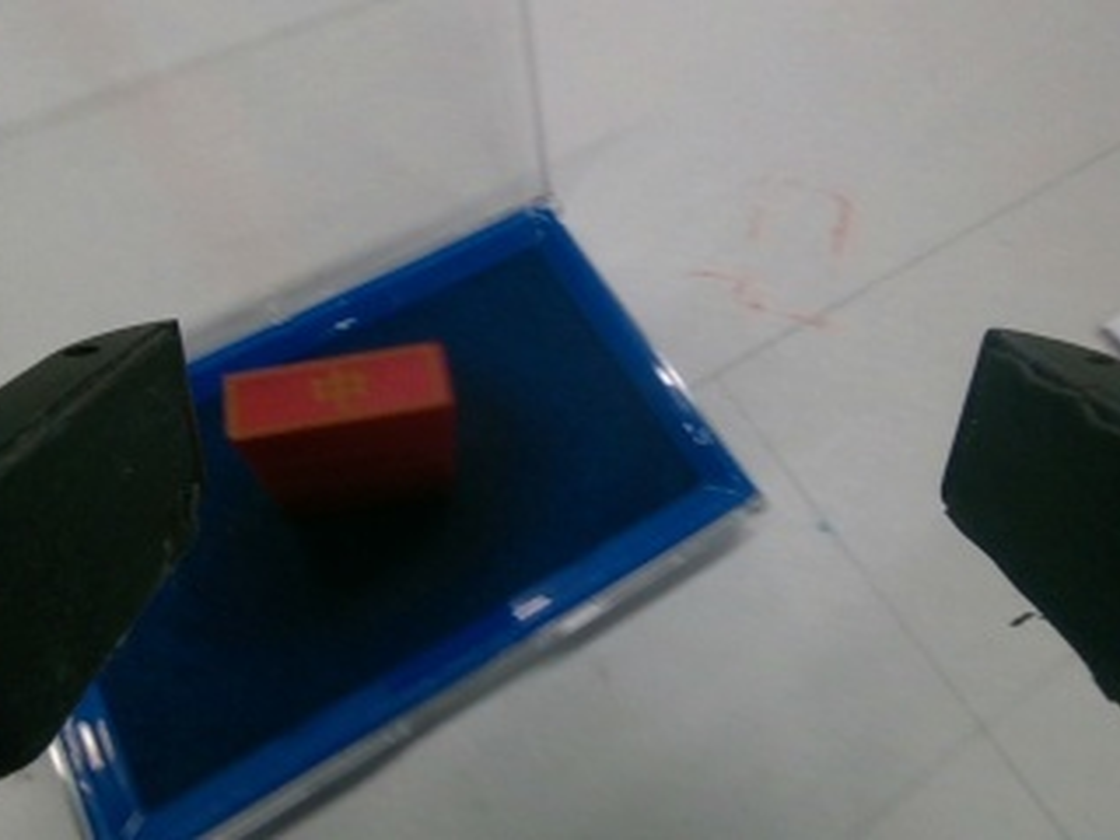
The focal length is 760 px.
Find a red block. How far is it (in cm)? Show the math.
Position in the image: (337, 421)
Edge pixels: (239, 448), (453, 415)
Size in pixels = √((453 − 239)² + (448 − 415)²) = 217 px
Physical size ≈ 3.3 cm
Depth = focal length × physical size ÷ size in pixels = 760 × 3.3 ÷ 217 = 11.6 cm
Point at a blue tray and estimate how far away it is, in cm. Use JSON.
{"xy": [316, 624], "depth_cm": 14.1}
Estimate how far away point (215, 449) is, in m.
0.152
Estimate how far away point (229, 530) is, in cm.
14.6
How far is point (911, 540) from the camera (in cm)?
16.9
